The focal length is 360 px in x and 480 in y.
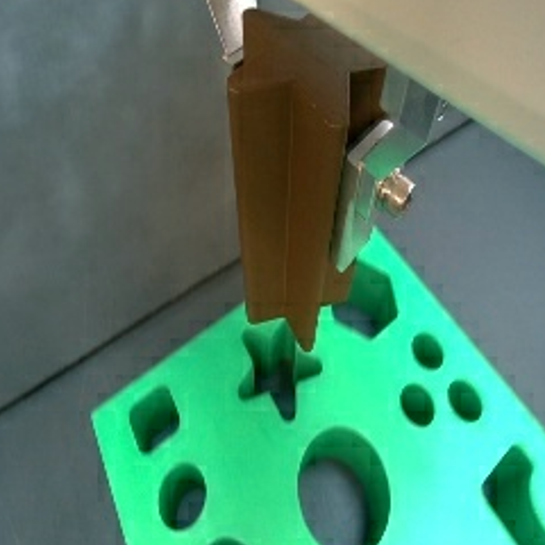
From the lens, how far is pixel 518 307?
0.32 metres

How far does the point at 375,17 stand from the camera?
70 mm

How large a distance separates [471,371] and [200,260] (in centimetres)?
22.2

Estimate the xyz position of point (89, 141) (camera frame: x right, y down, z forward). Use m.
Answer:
(-0.140, -0.075, 0.269)

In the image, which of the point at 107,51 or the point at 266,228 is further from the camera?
the point at 107,51

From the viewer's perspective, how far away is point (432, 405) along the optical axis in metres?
0.23

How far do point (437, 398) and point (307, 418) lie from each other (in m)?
0.09

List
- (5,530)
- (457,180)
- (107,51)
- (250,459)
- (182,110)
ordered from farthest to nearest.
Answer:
(457,180)
(182,110)
(107,51)
(5,530)
(250,459)

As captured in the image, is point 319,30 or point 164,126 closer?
point 319,30

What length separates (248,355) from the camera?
239mm

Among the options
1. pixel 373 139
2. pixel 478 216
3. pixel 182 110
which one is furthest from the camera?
pixel 478 216

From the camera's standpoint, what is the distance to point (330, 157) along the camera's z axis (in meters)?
0.10

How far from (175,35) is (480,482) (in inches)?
12.54

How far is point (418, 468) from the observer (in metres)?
0.21

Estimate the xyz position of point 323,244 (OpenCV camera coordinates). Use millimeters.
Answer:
(18, -7, 125)

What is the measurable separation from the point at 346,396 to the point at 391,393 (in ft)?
0.10

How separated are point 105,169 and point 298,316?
0.658ft

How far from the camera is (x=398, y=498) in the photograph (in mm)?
201

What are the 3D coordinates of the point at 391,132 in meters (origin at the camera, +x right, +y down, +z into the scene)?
(0.035, -0.031, 0.105)

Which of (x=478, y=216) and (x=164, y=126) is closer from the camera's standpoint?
(x=164, y=126)

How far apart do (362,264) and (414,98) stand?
0.19m

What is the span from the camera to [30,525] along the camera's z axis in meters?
0.23

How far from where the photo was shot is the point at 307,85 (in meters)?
0.10
